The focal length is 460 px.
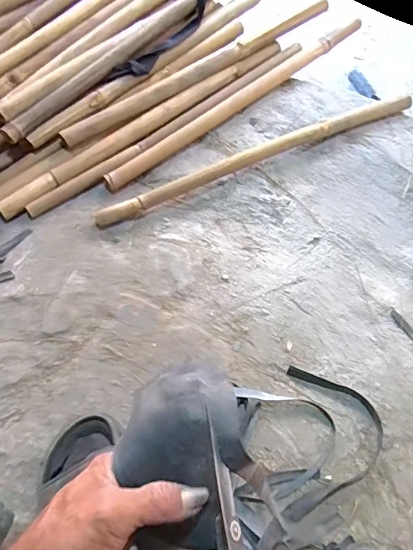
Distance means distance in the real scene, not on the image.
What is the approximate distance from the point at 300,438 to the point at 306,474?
0.153 feet

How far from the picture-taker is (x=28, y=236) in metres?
0.794

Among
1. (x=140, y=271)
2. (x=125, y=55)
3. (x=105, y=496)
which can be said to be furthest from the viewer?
(x=125, y=55)

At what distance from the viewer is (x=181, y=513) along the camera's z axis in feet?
0.982

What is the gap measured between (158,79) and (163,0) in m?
0.220

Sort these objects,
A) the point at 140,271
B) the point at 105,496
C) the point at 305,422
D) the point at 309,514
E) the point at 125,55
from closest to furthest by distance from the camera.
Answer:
the point at 105,496, the point at 309,514, the point at 305,422, the point at 140,271, the point at 125,55

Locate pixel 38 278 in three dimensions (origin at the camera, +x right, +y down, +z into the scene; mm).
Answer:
(-274, 6, 750)

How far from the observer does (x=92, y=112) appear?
2.821 ft

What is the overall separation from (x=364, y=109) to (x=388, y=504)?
70.5 cm

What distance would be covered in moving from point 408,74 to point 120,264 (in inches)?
49.25

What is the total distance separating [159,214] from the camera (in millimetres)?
825

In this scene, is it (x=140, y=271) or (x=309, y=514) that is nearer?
(x=309, y=514)

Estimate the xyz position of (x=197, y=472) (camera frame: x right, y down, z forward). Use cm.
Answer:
(-0.6, 13.8, 32.2)

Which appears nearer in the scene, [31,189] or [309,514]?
[309,514]

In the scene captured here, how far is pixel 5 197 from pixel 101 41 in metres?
0.370

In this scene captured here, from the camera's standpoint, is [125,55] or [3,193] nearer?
[3,193]

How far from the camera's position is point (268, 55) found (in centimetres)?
97.7

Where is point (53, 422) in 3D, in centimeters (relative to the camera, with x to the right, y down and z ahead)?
(-21.3, 20.5, 64.1)

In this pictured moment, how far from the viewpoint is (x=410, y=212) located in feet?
2.729

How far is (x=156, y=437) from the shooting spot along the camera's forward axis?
0.330m

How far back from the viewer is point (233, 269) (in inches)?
30.06

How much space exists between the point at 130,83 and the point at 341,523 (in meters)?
0.817

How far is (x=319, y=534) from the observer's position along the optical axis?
1.887 ft
